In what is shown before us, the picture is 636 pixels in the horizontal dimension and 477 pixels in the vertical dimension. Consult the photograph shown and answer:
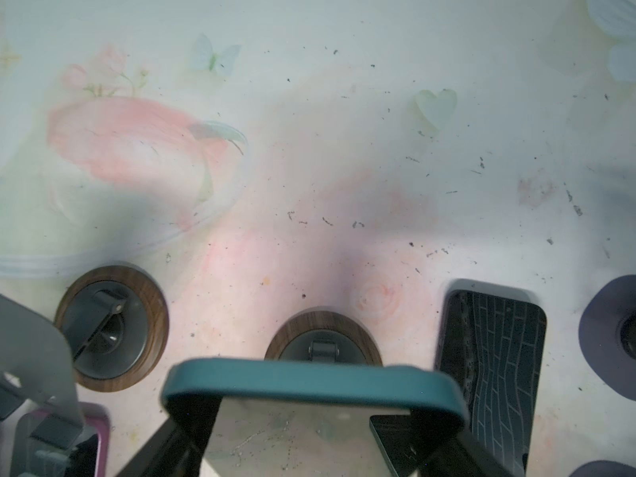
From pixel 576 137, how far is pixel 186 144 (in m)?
0.325

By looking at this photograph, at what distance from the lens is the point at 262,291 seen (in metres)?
0.218

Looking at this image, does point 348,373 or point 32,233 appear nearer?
point 348,373

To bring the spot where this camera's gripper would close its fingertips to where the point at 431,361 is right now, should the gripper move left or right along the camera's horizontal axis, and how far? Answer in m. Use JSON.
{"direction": "right", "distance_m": 0.094}

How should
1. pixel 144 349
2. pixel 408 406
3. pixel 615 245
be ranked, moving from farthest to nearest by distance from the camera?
1. pixel 615 245
2. pixel 144 349
3. pixel 408 406

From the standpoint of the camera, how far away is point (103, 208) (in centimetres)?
22.5

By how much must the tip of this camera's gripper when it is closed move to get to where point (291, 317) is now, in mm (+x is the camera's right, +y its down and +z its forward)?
(-16, 6, 122)

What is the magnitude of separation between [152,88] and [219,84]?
0.061 m

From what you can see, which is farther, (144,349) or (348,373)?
(144,349)

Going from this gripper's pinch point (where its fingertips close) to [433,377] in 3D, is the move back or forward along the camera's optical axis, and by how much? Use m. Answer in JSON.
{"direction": "back", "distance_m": 0.038}

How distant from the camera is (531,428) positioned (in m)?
0.199

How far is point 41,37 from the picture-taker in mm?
243

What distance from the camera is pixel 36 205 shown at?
22.6 cm

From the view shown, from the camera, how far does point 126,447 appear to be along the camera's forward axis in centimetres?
20.2

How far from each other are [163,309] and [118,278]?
0.141 feet

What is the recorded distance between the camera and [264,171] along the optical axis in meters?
0.229

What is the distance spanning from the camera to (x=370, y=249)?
22.2 centimetres

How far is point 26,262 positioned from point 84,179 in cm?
8.4

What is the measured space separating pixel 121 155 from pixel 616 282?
1.371 ft

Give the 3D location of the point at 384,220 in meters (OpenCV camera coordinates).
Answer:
(0.054, -0.013, 0.225)

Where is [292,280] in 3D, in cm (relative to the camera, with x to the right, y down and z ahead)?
(-2.1, 3.3, 21.9)

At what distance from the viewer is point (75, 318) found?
0.199m

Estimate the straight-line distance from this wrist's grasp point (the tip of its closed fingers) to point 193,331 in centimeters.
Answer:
15.6

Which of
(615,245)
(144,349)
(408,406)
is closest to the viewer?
(408,406)

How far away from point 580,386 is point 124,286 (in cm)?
36.3

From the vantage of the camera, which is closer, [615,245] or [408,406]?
[408,406]

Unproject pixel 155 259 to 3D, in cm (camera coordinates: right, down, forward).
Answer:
(-13.8, 1.7, 22.0)
